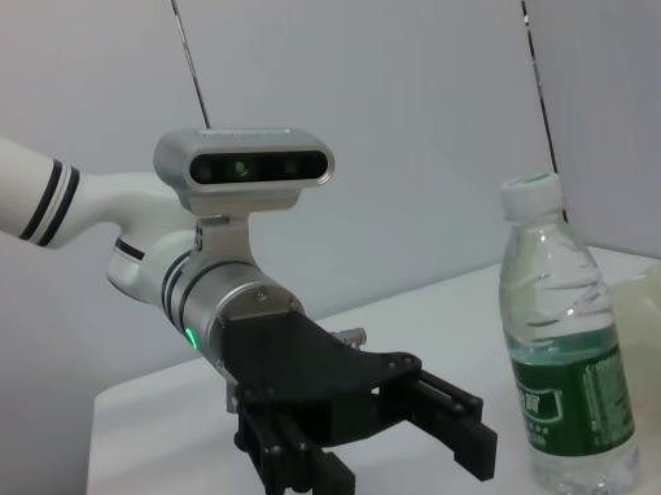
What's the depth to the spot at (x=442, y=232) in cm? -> 95.6
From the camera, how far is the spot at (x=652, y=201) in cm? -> 82.0
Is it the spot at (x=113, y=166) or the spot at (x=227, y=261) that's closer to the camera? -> spot at (x=227, y=261)
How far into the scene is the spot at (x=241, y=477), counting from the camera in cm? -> 57.8
